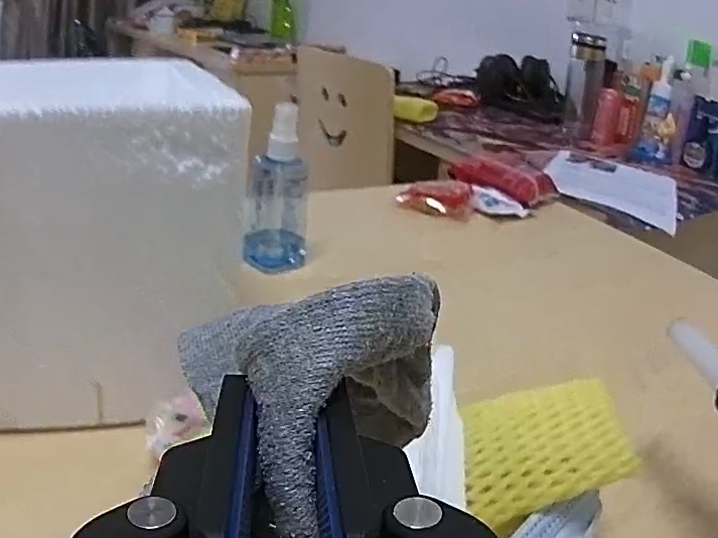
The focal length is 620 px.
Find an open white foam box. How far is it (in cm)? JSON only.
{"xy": [55, 237], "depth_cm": 25.6}
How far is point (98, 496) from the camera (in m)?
0.256
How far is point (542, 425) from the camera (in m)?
0.245
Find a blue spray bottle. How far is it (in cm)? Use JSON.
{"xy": [277, 196], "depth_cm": 47.4}
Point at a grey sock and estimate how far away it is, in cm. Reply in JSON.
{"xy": [312, 338], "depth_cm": 10.8}
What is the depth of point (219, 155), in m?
0.267
